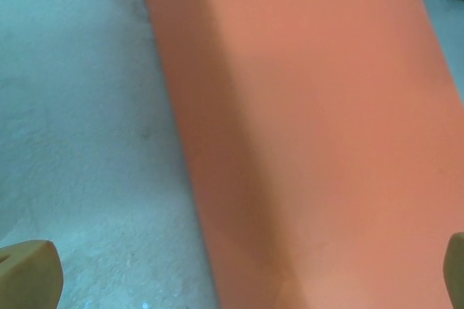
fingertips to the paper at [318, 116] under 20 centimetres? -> Yes
